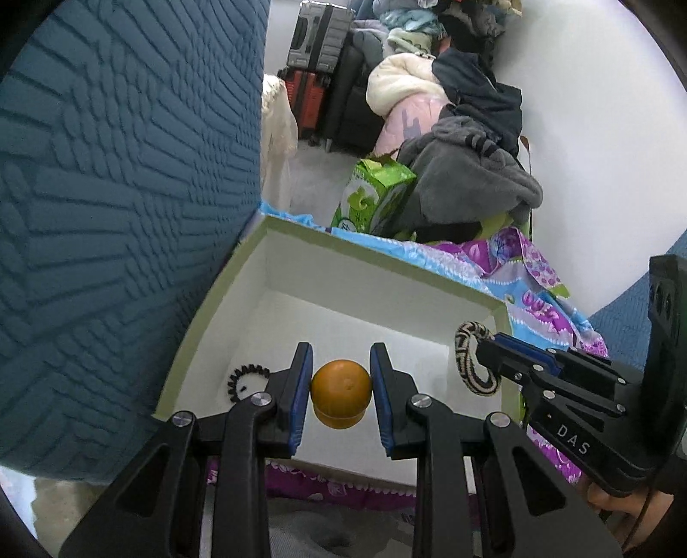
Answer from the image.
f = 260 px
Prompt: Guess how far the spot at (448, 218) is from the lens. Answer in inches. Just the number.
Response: 24.5

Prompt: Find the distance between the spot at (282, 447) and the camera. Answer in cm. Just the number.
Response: 6.4

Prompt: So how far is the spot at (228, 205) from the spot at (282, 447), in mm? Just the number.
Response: 223

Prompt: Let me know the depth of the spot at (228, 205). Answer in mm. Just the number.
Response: 229

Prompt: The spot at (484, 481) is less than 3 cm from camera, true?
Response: no

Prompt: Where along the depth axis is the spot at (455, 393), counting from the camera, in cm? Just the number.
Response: 24.6

